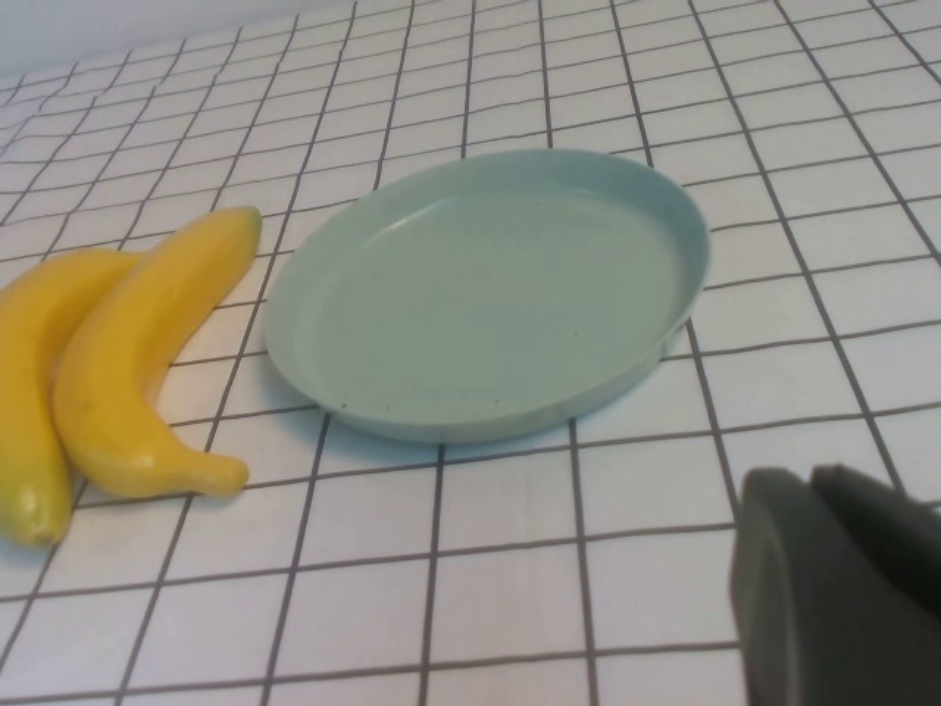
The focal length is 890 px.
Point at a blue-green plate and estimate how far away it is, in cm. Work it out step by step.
Pixel: (485, 294)
Opposite edges: (270, 352), (709, 242)
Apparent span = √((709 − 270)² + (352 − 242)²) = 453 px
Physical span ≈ 19.4 cm
Depth = focal length × physical span ÷ apparent span = 890 × 19.4 ÷ 453 = 38.1 cm
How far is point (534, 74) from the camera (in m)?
0.587
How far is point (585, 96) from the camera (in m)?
0.547
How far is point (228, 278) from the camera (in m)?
0.453
